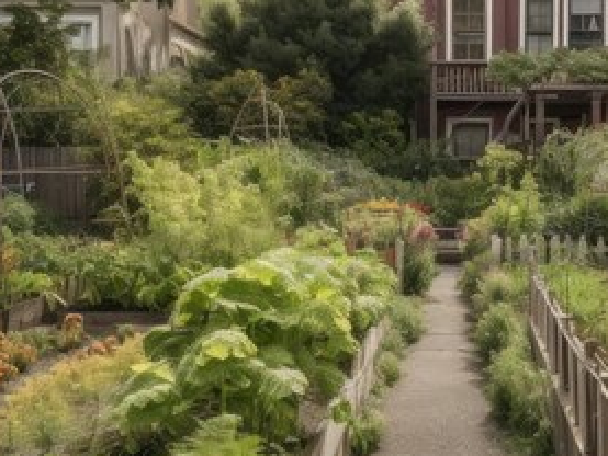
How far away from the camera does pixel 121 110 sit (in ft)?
60.0

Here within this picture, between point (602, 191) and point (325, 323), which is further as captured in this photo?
point (602, 191)

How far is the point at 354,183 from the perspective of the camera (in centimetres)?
2112

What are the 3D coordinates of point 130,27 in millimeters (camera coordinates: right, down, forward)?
(-3707, -4361, 23474)

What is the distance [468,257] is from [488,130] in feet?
38.7

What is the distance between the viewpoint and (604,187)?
48.0 feet

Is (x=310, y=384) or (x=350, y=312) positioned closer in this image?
(x=310, y=384)

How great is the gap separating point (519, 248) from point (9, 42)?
677cm

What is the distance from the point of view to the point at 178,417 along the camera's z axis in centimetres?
421

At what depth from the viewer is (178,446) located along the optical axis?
3.84 metres

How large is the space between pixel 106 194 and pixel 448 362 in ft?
29.3

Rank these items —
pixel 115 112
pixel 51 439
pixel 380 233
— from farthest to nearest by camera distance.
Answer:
pixel 115 112, pixel 380 233, pixel 51 439

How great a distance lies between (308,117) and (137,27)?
4377 millimetres

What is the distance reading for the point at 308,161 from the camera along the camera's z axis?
1821 centimetres

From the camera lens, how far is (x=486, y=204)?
20.5 metres

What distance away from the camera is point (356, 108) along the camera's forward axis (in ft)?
85.3

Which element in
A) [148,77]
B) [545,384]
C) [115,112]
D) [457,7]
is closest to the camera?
[545,384]

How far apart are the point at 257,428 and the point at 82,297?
6687 mm

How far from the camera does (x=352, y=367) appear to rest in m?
6.57

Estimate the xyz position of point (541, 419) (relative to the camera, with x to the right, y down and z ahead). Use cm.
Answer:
(143, 116, 616)

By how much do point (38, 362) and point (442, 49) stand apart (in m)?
21.5

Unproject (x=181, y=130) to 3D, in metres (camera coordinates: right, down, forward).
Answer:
(-2.10, -1.69, 18.61)

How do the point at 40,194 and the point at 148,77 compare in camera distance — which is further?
the point at 148,77
